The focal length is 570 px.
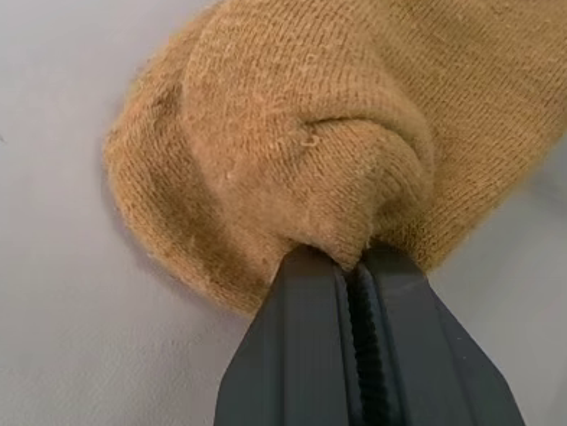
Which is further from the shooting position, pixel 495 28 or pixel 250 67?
pixel 495 28

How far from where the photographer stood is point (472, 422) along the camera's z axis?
0.06 m

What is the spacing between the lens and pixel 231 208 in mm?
98

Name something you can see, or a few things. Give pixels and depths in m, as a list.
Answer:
- knit (342, 185): 0.082 m

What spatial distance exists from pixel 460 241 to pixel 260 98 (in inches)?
1.87

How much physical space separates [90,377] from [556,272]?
98 mm

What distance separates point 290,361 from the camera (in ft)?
0.21

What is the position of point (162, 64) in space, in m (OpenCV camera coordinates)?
(-0.025, -0.031, 0.119)

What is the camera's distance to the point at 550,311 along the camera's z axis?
4.78 inches

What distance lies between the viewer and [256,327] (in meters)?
0.07

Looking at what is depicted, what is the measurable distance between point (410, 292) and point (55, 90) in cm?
9.0

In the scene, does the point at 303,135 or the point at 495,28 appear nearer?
the point at 303,135

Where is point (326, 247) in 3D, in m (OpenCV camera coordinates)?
(0.006, 0.005, 0.082)

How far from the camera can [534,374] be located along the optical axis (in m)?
0.12

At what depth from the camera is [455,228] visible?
107mm

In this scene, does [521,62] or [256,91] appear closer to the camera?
[256,91]

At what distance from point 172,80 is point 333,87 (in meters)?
0.04

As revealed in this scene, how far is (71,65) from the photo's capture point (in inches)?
4.99
